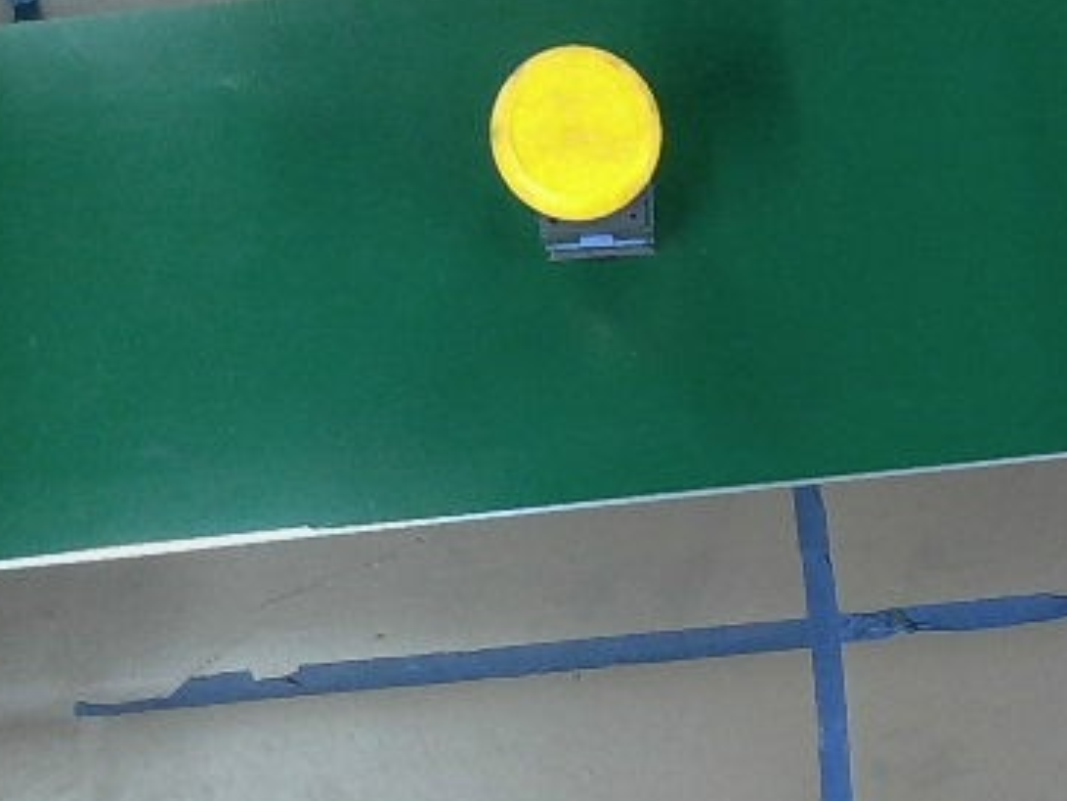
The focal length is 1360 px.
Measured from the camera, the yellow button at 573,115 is 33.2 cm away.
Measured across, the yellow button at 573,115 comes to 4.1 cm.
